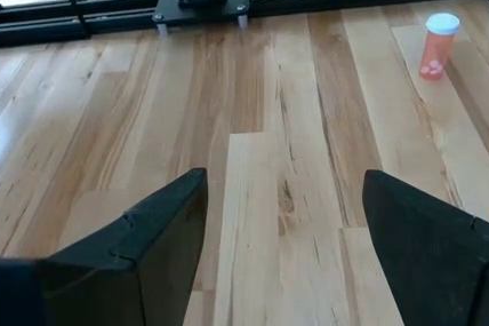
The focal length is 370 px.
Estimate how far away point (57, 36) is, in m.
0.520
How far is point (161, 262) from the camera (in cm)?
6.7
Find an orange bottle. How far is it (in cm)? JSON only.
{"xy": [443, 23], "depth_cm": 34.6}
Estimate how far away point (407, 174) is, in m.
0.309
